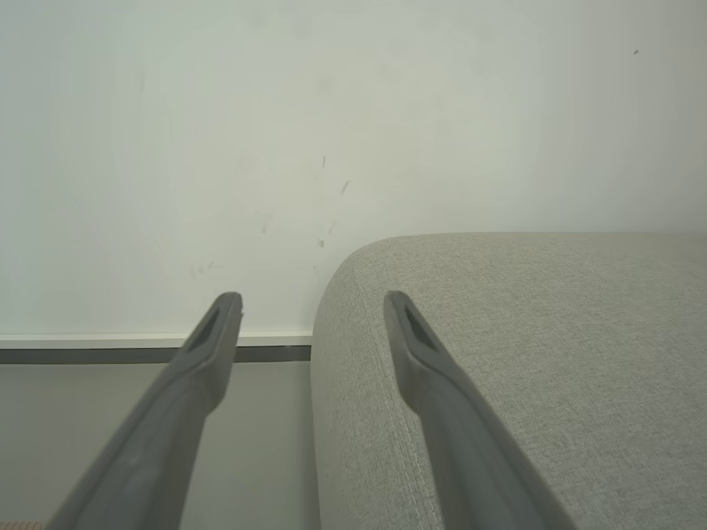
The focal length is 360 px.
[INFO] closer: the spot at x=87, y=269 or the spot at x=649, y=364: the spot at x=649, y=364
[INFO] the spot at x=216, y=39 range from camera: 41.6 centimetres
[INFO] deeper of the spot at x=316, y=279 and the spot at x=363, y=144: the spot at x=316, y=279
[INFO] 3D distance between the spot at x=71, y=439 and the spot at x=316, y=279: 44.1 centimetres
[INFO] range to the spot at x=429, y=309: 28.7 centimetres
